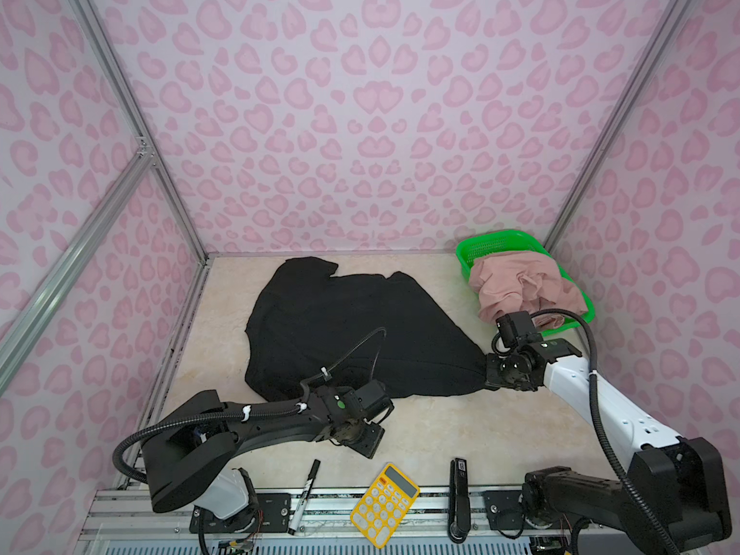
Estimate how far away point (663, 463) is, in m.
0.407
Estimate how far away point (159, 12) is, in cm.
75.2
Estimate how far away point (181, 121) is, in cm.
92.0
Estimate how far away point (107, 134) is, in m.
0.822
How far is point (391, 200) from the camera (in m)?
1.108
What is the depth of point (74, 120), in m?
0.727
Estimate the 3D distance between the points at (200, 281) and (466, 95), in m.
0.959
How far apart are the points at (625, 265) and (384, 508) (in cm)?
83.1
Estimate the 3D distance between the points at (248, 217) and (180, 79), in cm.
41.3
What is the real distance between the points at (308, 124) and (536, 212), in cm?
75.2
